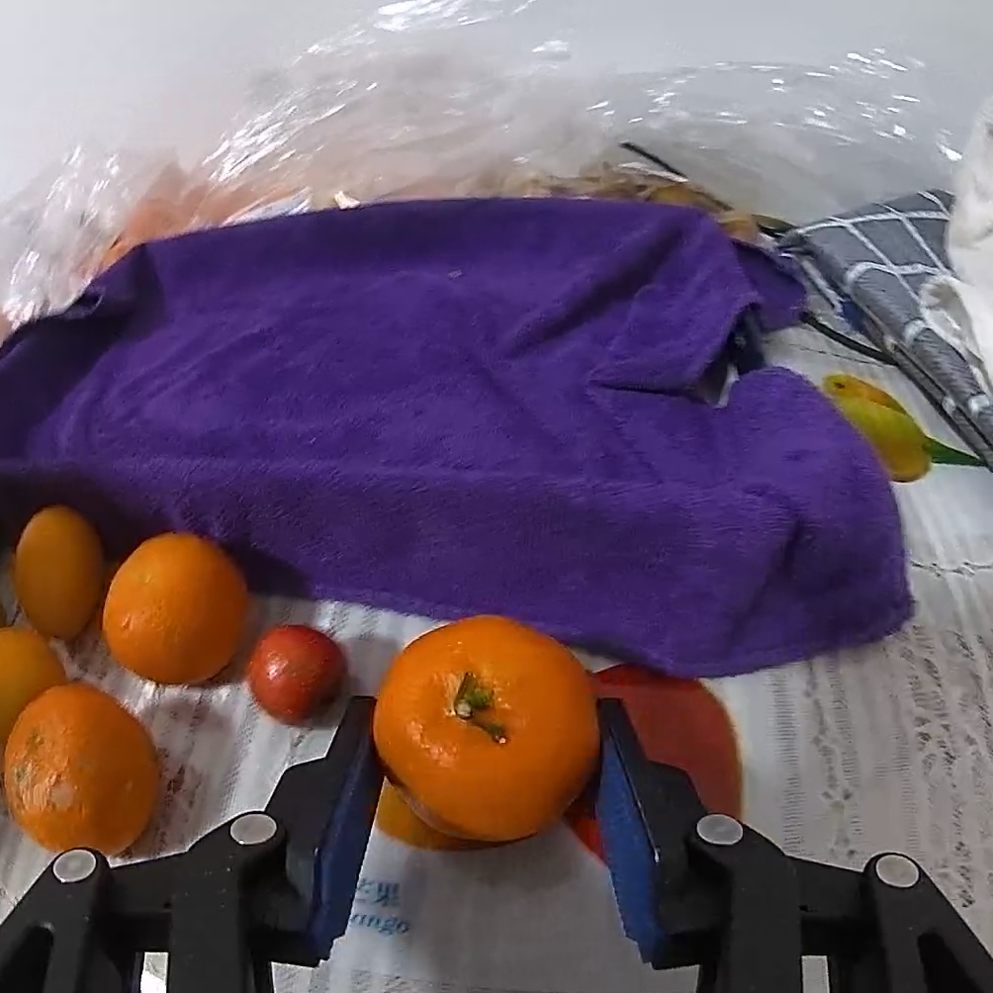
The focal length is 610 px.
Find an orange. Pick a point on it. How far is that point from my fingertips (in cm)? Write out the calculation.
Where the fingertips would meet: pixel (490, 728), depth ≈ 12.9 cm
Orange: pixel (487, 732), depth ≈ 9.4 cm
Ahead = object depth − fingertip depth = 9.4 − 12.9 = -3.5 cm
Right of the fingertips ≈ -0.1 cm
Down from the fingertips ≈ -0.9 cm
Total distance = √(ahead² + right² + down²) = √((-3.5)² + (-0.1)² + (-0.9)²) = 3.6 cm
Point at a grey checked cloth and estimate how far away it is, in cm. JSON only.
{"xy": [877, 249], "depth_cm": 21.4}
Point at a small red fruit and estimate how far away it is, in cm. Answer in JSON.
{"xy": [295, 665], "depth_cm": 12.6}
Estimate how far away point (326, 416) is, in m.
0.21
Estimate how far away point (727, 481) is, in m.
0.14
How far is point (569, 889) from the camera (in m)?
0.11
